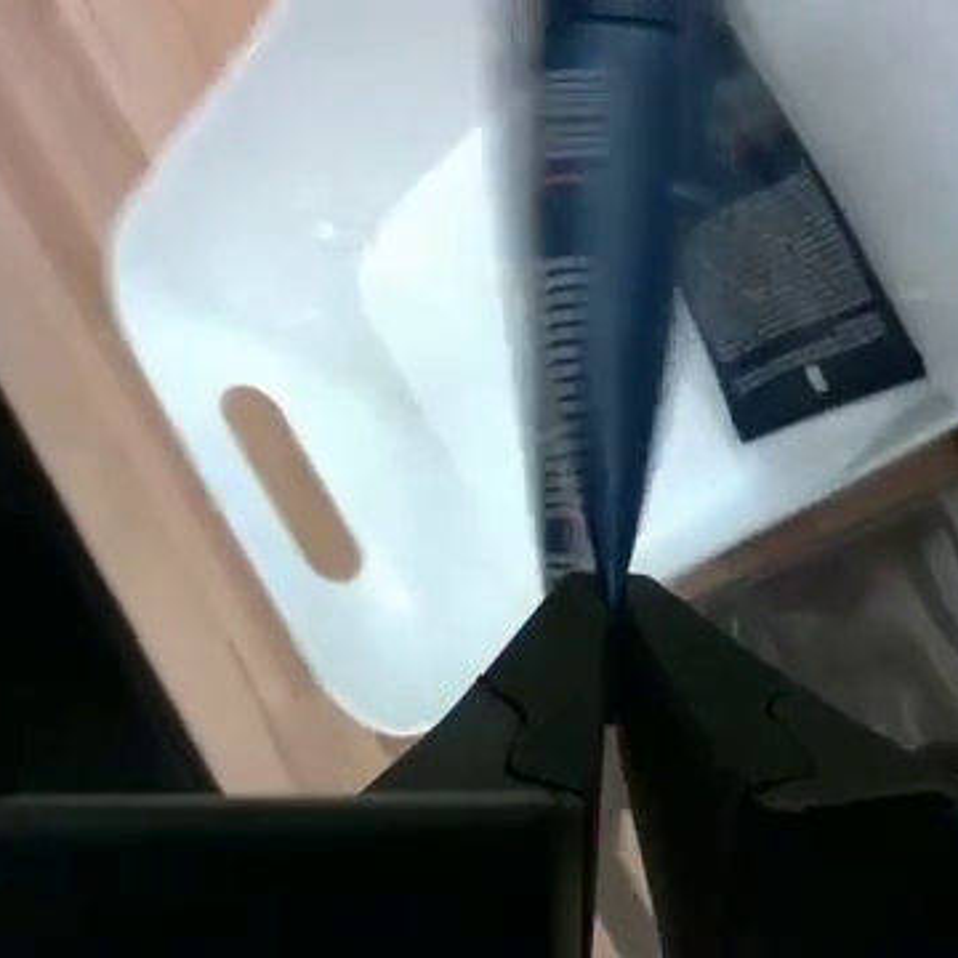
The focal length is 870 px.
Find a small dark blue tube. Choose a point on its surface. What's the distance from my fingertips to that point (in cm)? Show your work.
Where the fingertips would meet: pixel (625, 621), depth ≈ 10.9 cm
Small dark blue tube: pixel (608, 97), depth ≈ 10.6 cm
Ahead = object depth - fingertip depth = 10.6 - 10.9 = -0.3 cm
Right of the fingertips ≈ -0.2 cm
Down from the fingertips ≈ -6.5 cm
Distance = √(ahead² + right² + down²) = √((-0.3)² + (-0.2)² + (-6.5)²) = 6.5 cm
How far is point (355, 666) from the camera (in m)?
0.200
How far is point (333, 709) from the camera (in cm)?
31.7
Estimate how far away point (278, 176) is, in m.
0.211
